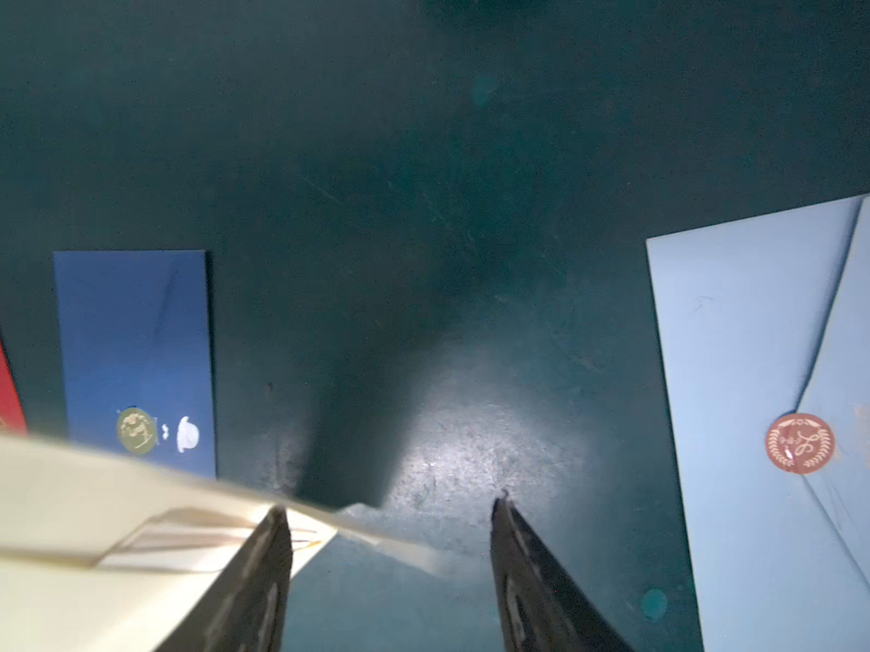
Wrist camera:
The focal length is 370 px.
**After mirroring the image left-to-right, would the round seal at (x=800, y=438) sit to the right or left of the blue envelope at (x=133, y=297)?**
left

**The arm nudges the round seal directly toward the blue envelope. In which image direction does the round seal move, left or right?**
left

